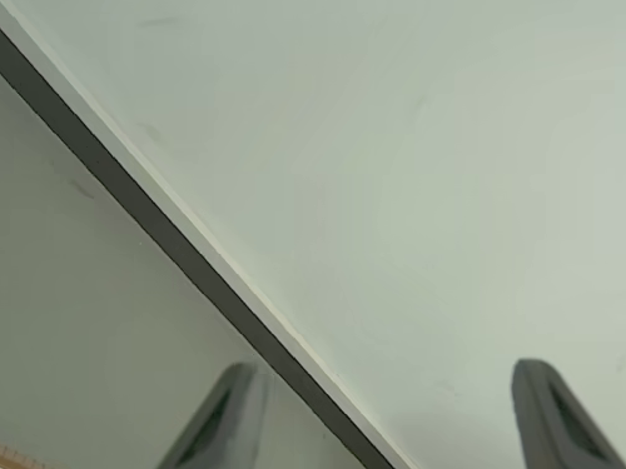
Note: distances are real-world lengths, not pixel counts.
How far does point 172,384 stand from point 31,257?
0.666ft

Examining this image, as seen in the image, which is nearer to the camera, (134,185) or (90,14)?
(90,14)

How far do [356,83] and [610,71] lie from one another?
252mm

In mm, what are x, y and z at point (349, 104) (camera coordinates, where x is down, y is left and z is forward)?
(-135, -42, 673)

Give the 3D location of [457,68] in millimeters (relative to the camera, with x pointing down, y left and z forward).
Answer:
(-165, -147, 631)

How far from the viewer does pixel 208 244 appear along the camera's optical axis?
786mm

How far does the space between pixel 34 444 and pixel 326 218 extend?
1.282 feet

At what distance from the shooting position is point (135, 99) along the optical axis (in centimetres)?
72.6

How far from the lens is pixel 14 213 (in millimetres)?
663

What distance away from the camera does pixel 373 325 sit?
0.805 metres

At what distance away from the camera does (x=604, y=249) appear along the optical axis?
683mm

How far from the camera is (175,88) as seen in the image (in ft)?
2.326

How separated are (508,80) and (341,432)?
0.560 m

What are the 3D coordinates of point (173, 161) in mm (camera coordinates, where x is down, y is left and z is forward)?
(-81, 159, 752)

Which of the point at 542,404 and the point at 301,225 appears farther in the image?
the point at 301,225

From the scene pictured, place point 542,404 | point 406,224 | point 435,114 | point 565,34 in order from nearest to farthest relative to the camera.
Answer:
point 542,404 → point 565,34 → point 435,114 → point 406,224

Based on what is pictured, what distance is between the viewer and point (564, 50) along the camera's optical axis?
0.601m

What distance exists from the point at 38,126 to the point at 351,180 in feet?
1.180

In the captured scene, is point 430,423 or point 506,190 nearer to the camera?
point 506,190

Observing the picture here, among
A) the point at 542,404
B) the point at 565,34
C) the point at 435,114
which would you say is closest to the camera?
the point at 542,404

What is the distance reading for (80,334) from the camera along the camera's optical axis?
25.70 inches

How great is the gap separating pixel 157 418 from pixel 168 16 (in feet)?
1.386

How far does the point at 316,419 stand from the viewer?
2.944 feet
